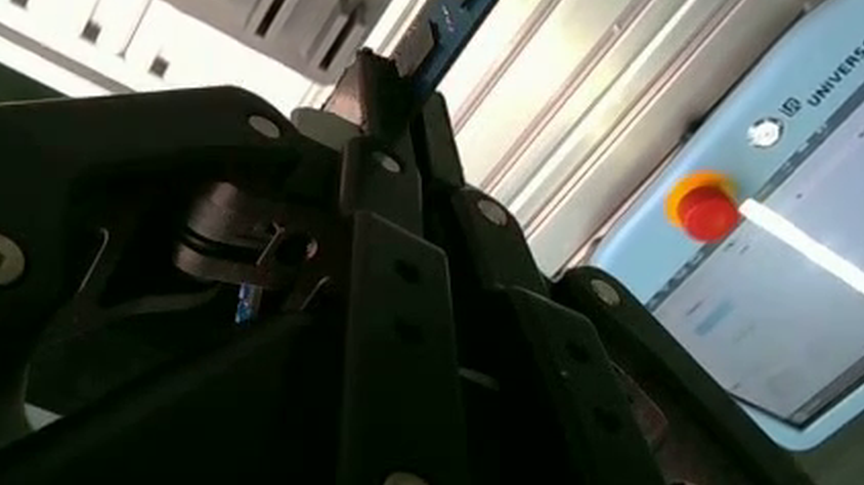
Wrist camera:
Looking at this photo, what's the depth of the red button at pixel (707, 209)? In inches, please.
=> 17 inches
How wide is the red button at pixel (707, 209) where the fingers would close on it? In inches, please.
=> 1 inch
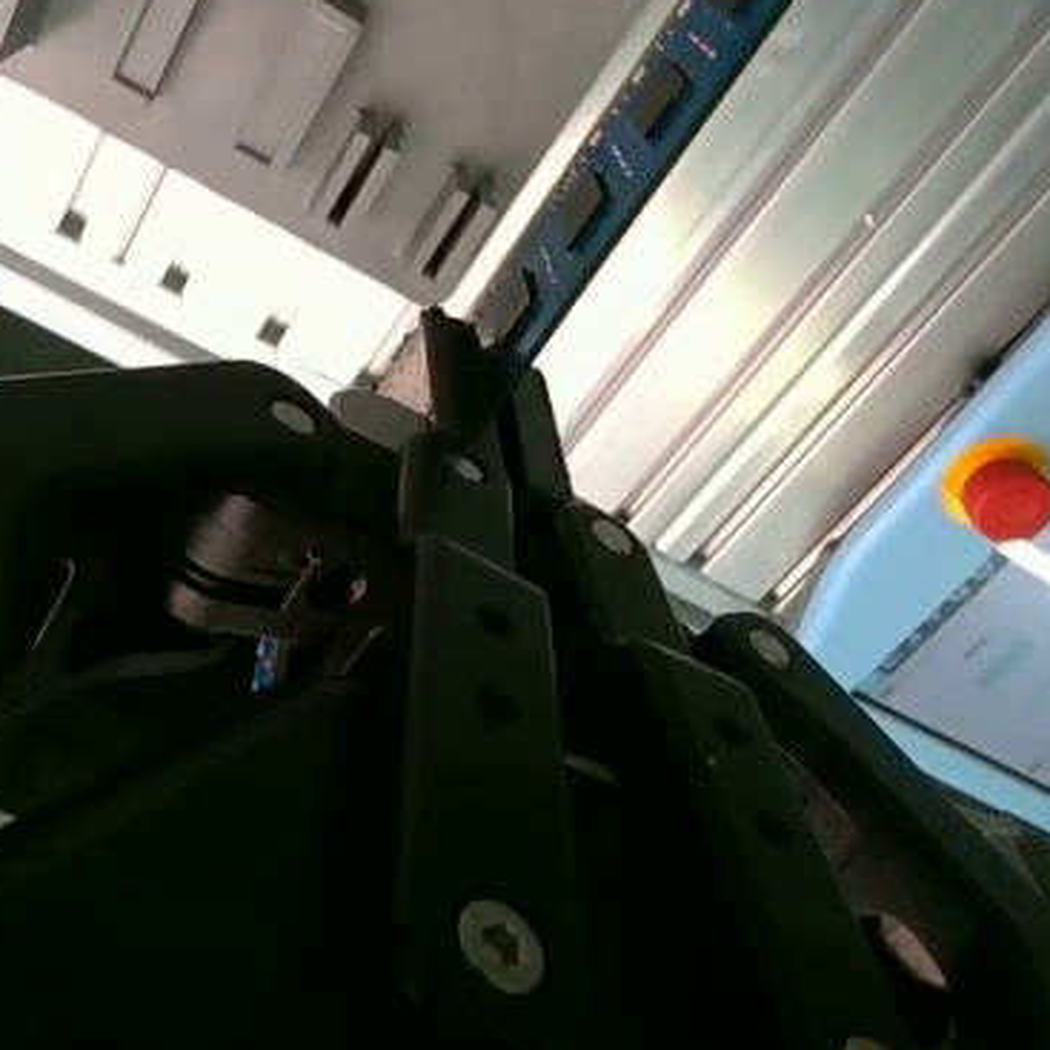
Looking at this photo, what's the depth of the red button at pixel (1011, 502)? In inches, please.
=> 15 inches
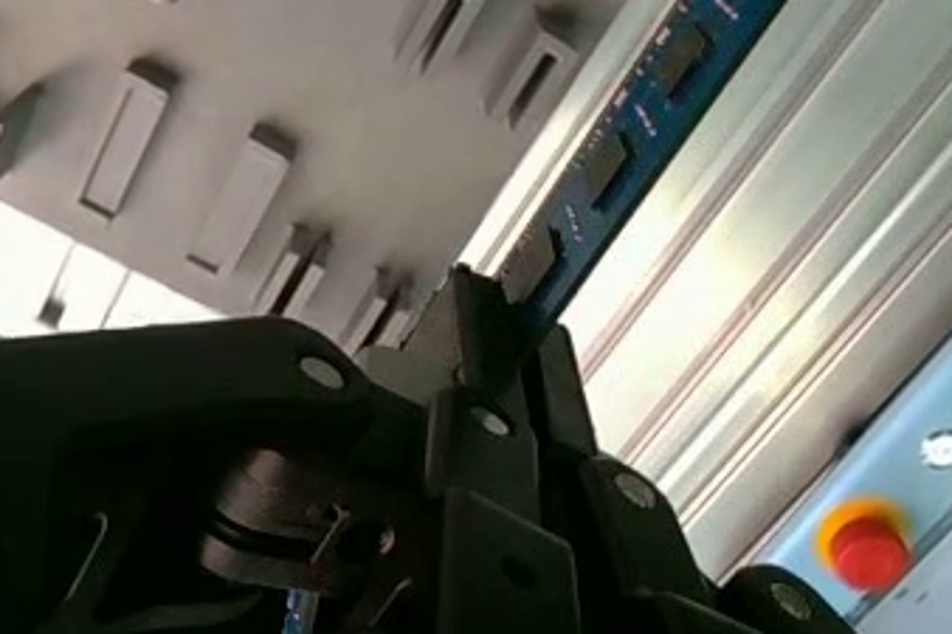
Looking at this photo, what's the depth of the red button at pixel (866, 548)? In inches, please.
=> 17 inches
